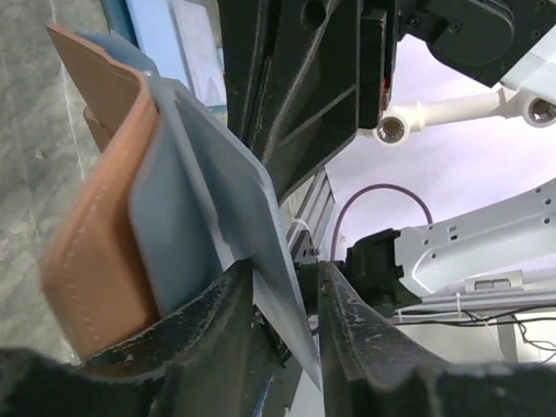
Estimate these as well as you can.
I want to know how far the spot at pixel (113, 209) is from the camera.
11.3cm

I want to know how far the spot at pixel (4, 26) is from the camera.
25.6cm

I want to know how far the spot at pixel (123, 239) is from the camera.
11.6cm

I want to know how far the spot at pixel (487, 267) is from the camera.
45.1cm

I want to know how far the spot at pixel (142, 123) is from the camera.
12.1cm

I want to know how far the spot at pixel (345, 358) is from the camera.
7.4cm

